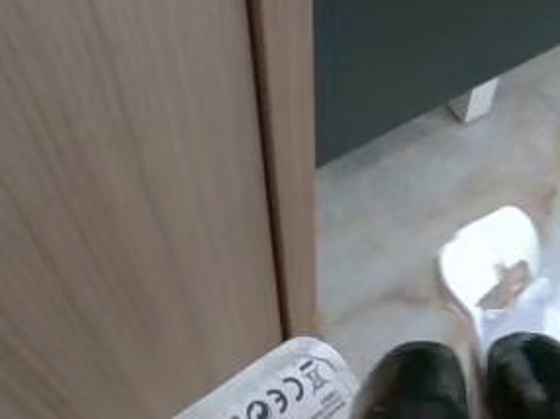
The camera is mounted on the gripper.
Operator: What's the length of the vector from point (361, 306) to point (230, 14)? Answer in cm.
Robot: About 62.8 cm
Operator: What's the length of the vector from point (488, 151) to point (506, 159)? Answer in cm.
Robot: About 2.2 cm
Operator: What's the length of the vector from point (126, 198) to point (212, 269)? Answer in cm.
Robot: About 6.5 cm
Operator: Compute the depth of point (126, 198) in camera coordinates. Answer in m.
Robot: About 0.231 m
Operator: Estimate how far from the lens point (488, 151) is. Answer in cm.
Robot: About 90.2 cm
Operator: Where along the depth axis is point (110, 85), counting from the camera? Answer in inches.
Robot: About 7.7 in
